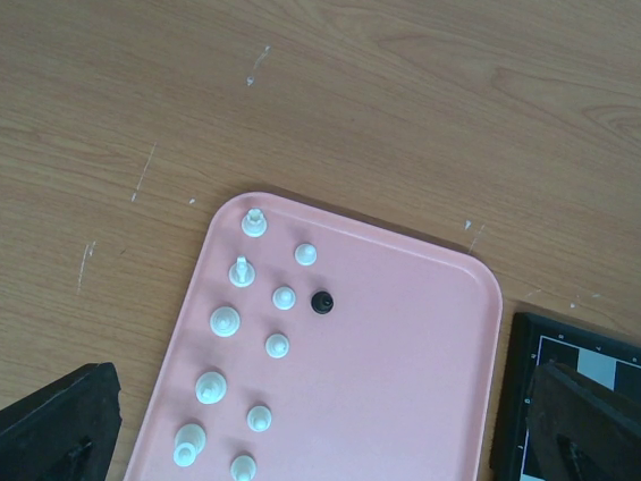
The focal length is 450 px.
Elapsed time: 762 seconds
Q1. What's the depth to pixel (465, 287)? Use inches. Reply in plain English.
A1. The range from the camera to pixel (465, 287) is 13.3 inches.

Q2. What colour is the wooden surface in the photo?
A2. The wooden surface is brown.

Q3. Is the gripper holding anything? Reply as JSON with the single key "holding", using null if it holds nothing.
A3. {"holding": null}

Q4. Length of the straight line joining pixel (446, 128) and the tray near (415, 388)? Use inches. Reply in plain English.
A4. The 3D distance between pixel (446, 128) and the tray near (415, 388) comes to 8.2 inches.

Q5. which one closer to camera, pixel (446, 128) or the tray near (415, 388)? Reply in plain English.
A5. Measured from the camera, the closer of pixel (446, 128) and the tray near (415, 388) is the tray near (415, 388).

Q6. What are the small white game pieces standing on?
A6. A pink tray

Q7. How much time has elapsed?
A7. The elapsed time is 762 seconds.

